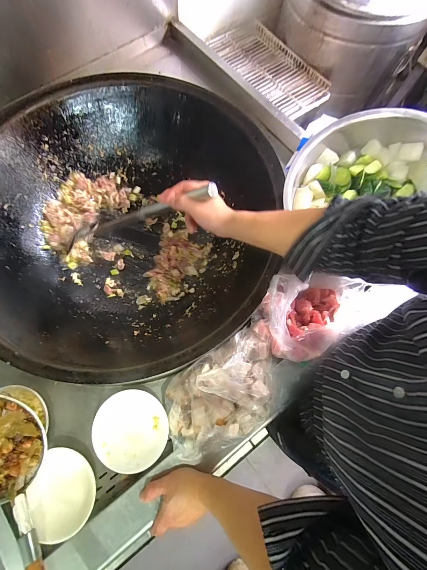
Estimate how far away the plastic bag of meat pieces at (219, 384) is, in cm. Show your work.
Endpoints: (170, 434), (276, 360)
Actual size ≈ 24.7 cm
Apparent size = √((276 - 170)² + (434 - 360)²) = 129 px
Focal length ≈ 260 px
Distance from the camera = focal length × actual size / apparent size = 260 × 24.7 / 129 = 49.8 cm
